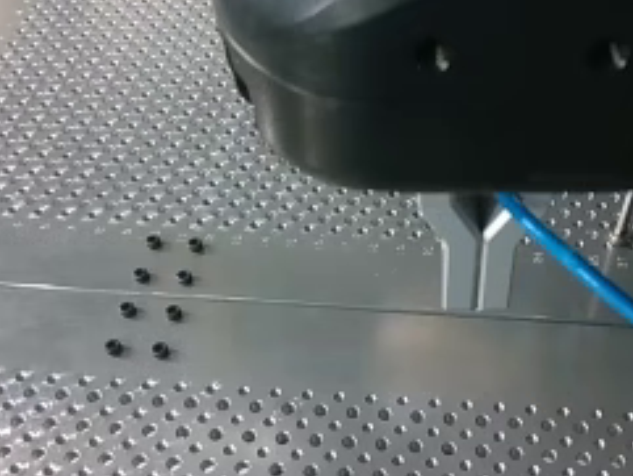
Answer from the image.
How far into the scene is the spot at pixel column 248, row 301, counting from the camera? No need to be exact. 0.55 metres
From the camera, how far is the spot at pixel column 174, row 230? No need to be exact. 0.60 metres
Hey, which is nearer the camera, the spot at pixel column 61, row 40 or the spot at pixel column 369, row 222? The spot at pixel column 369, row 222
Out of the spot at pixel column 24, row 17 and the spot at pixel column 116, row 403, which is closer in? The spot at pixel column 116, row 403
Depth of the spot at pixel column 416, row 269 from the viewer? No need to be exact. 0.56 metres
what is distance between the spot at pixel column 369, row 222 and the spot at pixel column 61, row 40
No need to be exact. 0.36 metres
